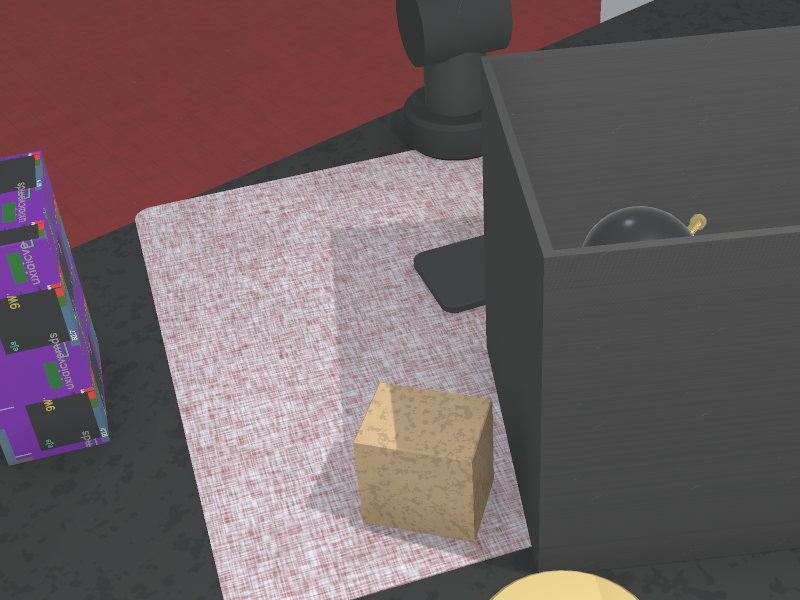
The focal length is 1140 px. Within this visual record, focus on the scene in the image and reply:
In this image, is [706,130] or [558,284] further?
[706,130]

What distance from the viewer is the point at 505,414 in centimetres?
71.6

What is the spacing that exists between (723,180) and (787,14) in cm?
54.5

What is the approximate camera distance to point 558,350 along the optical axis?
533 mm

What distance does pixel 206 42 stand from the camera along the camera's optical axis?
2.654m

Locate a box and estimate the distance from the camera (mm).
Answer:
[425, 461], 624 mm

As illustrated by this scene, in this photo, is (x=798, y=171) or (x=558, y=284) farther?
(x=798, y=171)

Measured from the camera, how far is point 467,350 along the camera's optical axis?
790 millimetres

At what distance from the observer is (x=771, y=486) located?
1.984ft

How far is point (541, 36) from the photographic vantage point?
8.420 ft

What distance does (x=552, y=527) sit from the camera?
61.0 centimetres

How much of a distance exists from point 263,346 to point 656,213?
31.5 centimetres

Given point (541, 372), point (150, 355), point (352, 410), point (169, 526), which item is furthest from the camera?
point (150, 355)

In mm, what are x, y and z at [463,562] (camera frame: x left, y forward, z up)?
(-36, 646, -149)

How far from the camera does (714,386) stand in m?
0.556

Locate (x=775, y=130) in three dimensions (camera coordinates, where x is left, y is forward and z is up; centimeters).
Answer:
(-23.1, 69.8, 10.4)

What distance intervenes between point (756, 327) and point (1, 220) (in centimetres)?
42.1
